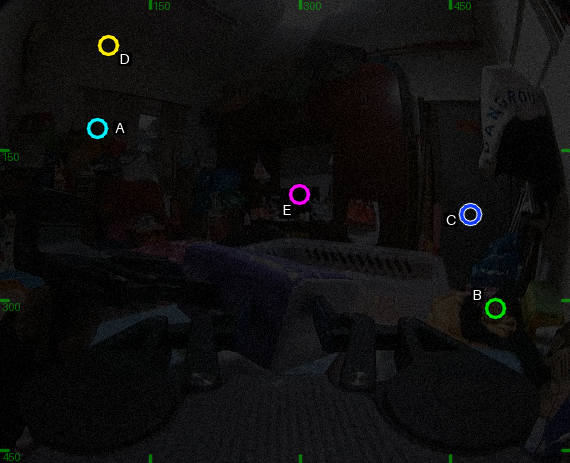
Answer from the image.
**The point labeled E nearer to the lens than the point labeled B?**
No.

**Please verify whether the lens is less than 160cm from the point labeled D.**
No.

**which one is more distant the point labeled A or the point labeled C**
point labeled A

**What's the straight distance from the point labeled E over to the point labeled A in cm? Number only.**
288

